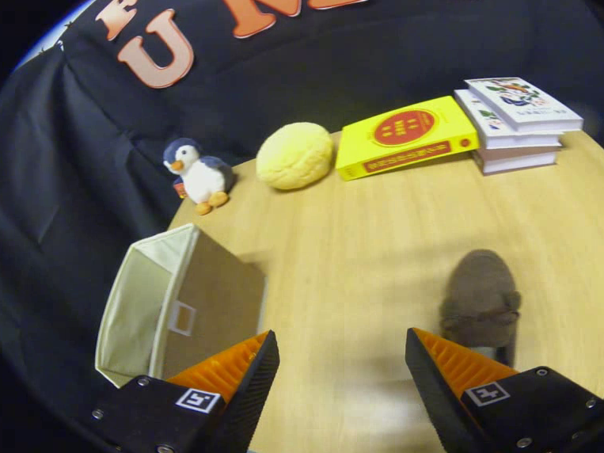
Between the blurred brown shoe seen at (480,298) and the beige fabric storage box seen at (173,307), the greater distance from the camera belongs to the beige fabric storage box.
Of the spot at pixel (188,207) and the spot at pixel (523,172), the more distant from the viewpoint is the spot at pixel (188,207).
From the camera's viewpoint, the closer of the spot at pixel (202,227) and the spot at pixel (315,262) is the spot at pixel (315,262).
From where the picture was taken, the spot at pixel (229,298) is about 32.5 centimetres away.
